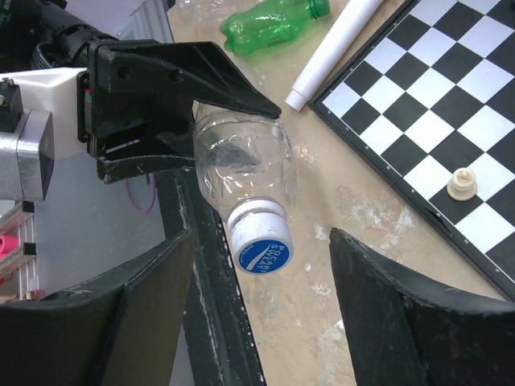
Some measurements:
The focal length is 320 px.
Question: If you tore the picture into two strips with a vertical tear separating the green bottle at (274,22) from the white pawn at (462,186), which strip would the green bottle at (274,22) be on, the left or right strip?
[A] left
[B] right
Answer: A

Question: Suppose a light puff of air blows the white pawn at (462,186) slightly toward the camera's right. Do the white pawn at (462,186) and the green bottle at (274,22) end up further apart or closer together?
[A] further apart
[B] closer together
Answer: A

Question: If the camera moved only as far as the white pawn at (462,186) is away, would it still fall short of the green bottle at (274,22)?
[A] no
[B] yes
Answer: B

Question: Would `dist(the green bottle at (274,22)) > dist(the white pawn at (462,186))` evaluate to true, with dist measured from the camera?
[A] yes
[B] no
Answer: A

